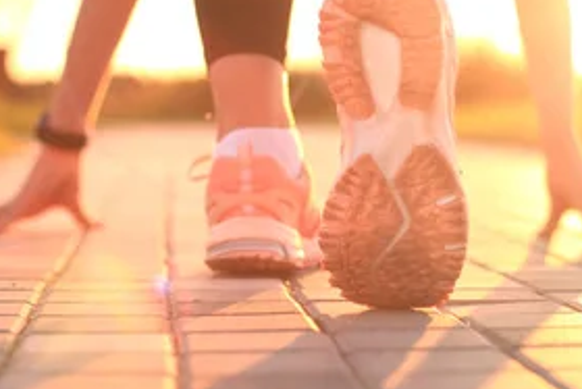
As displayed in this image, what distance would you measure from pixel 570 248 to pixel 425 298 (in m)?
1.27

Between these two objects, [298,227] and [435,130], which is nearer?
[435,130]

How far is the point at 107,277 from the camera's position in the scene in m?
2.82

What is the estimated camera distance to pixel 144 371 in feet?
6.07

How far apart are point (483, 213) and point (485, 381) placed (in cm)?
293

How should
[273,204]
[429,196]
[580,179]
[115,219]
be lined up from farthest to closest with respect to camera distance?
[115,219]
[580,179]
[273,204]
[429,196]

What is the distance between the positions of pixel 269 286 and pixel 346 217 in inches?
19.5

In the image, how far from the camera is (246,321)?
2.22 metres

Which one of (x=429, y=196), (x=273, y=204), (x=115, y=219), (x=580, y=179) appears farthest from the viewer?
(x=115, y=219)

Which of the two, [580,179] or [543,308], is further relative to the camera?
[580,179]

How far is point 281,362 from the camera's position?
6.26ft

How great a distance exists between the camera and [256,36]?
102 inches

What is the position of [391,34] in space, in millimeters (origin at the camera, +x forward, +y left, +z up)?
(2103, -143, 228)

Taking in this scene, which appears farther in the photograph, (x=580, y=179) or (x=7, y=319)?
(x=580, y=179)

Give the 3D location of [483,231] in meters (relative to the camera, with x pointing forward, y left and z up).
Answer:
(3.92, -0.51, -0.10)

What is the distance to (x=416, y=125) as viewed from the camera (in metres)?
2.12

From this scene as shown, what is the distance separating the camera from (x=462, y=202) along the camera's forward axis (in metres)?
2.14

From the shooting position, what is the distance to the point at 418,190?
2102mm

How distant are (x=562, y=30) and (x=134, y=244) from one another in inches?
44.0

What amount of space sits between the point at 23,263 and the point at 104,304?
631mm

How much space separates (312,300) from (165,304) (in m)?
0.24

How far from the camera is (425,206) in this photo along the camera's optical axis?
6.90 feet

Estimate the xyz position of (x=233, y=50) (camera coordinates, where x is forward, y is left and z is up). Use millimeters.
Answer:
(2584, 100, 250)
